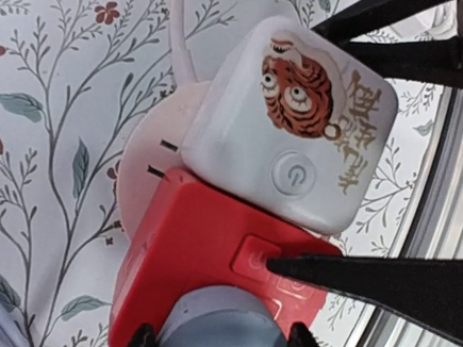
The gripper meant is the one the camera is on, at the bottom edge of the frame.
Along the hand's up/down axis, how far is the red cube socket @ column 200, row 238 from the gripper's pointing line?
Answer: Up by 0.025 meters
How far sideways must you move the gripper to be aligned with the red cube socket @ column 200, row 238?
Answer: Left by 0.006 meters
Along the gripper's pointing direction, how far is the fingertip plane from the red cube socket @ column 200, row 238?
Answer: Around 0.017 meters
